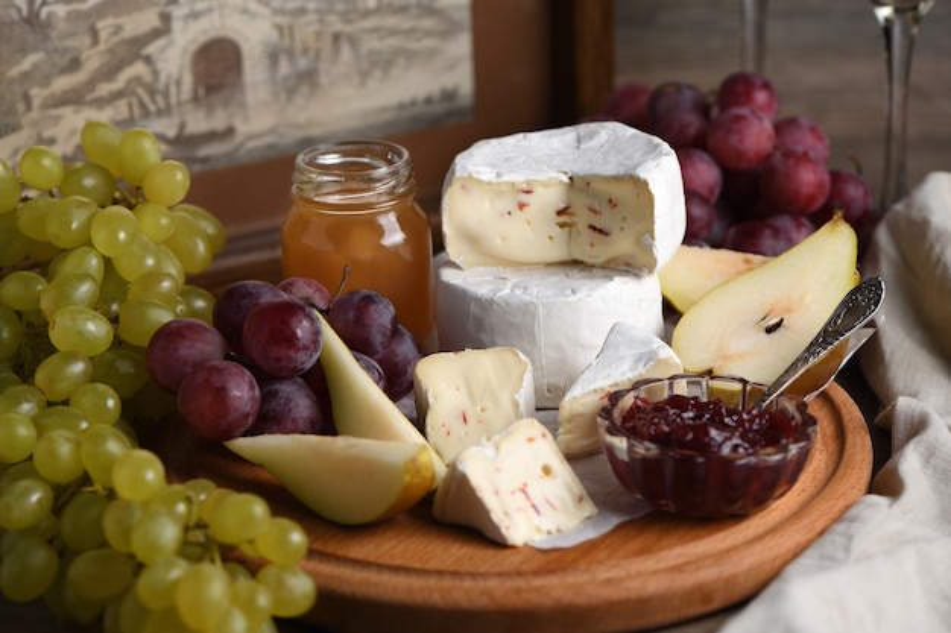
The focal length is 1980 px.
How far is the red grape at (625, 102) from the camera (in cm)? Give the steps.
Edges: (636, 82), (623, 123)
Physical size: about 2.4 cm
Size in the image = sqrt((636 - 623)^2 + (123 - 82)^2) = 43 px
Distance = focal length * physical size / size in the image = 1980 * 2.4 / 43 = 110.5 cm
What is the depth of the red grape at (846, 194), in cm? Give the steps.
Edges: (814, 214), (869, 214)
Physical size: about 2.9 cm
Size in the image = 869 - 814 = 55 px
Distance = focal length * physical size / size in the image = 1980 * 2.9 / 55 = 104.4 cm
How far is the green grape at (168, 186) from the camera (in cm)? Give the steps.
Edges: (141, 183), (190, 183)
Physical size: about 2.2 cm
Size in the image = 190 - 141 = 49 px
Distance = focal length * physical size / size in the image = 1980 * 2.2 / 49 = 88.9 cm
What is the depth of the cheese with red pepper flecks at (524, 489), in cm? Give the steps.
Edges: (435, 518), (557, 446)
Physical size: about 5.7 cm
Size in the image = sqrt((557 - 435)^2 + (518 - 446)^2) = 142 px
Distance = focal length * physical size / size in the image = 1980 * 5.7 / 142 = 79.5 cm
